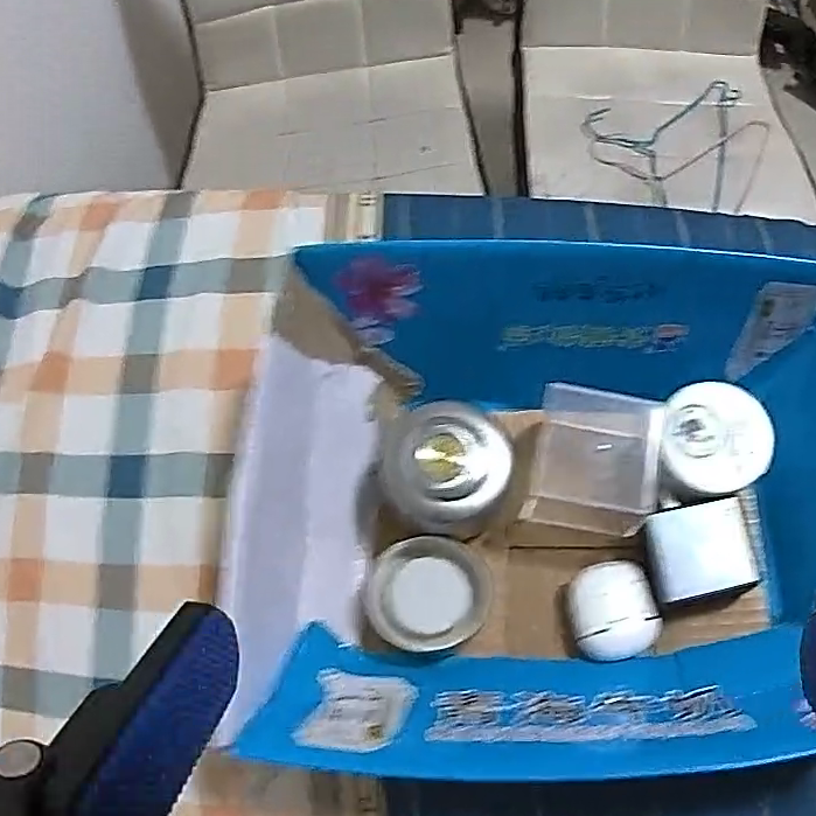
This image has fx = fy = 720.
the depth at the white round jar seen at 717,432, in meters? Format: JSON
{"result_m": 0.395}
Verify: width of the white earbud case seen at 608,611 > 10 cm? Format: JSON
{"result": false}
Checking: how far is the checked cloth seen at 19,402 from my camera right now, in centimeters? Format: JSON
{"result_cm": 41.8}
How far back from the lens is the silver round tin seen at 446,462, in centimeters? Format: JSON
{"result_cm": 36.4}
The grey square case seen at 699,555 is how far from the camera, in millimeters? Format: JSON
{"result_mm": 375}
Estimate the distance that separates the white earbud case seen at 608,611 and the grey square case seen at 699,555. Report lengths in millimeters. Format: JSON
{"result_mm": 58}
